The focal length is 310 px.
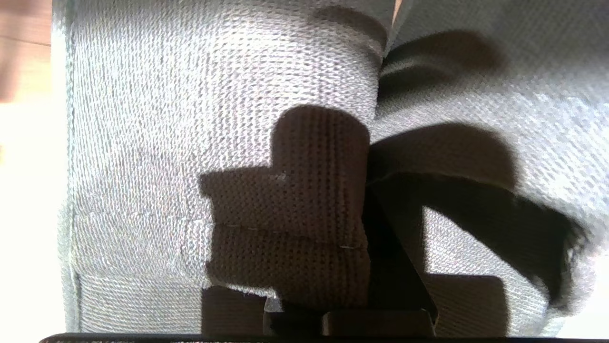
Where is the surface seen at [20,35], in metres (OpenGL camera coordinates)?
(-0.310, 0.148, -0.331)

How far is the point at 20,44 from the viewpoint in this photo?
0.33 m

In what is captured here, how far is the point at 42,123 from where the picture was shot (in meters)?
0.33

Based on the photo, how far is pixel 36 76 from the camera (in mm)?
333

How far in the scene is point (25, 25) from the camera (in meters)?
0.33

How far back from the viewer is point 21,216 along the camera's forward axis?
34.3cm

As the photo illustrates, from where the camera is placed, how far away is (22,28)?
0.33 m

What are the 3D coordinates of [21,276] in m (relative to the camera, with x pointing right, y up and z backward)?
(-0.325, -0.120, -0.348)

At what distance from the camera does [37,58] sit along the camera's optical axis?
0.33m

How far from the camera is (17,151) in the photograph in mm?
340

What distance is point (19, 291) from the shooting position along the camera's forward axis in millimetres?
349
